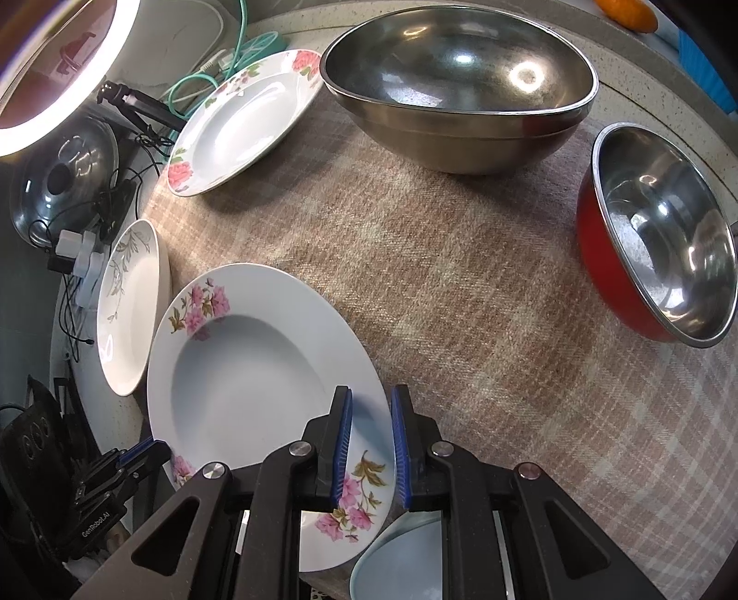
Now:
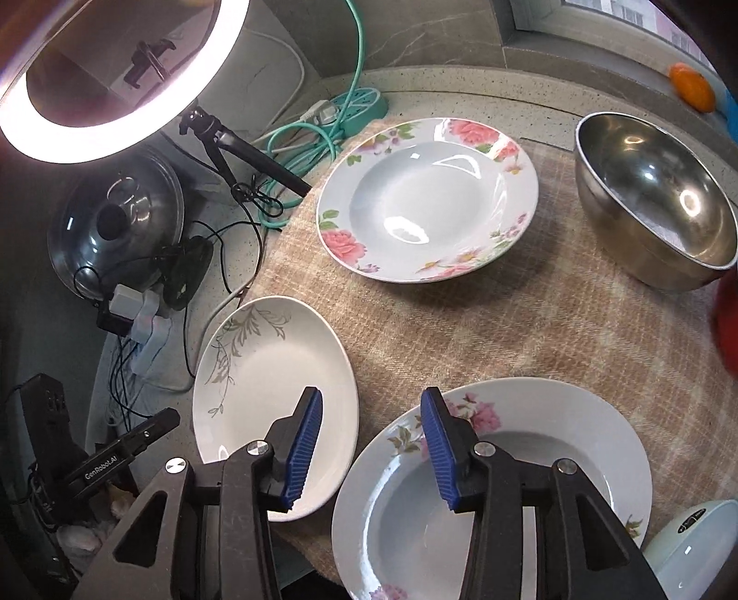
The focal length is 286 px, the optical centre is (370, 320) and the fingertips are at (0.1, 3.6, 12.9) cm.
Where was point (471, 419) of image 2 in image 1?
[211, 301]
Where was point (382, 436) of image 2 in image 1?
[166, 317]
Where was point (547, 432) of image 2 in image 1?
[264, 318]
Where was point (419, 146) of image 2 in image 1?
[263, 80]
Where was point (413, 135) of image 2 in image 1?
[259, 72]
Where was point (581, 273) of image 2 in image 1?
[361, 167]
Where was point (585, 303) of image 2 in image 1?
[350, 196]
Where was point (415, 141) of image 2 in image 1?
[260, 77]
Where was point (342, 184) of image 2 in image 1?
[198, 125]
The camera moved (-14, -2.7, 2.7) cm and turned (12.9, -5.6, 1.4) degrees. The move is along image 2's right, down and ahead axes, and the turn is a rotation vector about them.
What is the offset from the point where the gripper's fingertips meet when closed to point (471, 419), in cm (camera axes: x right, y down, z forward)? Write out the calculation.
Match in image 1: (211, 301)
Lens distortion: too large to triangulate
Depth ≈ 14.3 cm
Right of the camera ≈ 5.5 cm
Down from the camera ≈ 5.4 cm
Offset = (right, down, depth) - fingertips = (5.5, 5.4, 14.3) - (0.1, 3.6, 12.9) = (5.4, 1.8, 1.4) cm
Would closing now pinch that exact spot? no
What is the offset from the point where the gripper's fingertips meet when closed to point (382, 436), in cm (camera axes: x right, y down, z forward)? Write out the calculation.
Match in image 1: (166, 317)
Lens distortion: too large to triangulate
Depth ≈ 15.5 cm
Right of the camera ≈ 0.7 cm
Down from the camera ≈ 6.7 cm
Offset = (right, down, depth) - fingertips = (0.7, 6.7, 15.5) - (0.1, 3.6, 12.9) = (0.6, 3.1, 2.6) cm
Would closing now pinch that exact spot? no
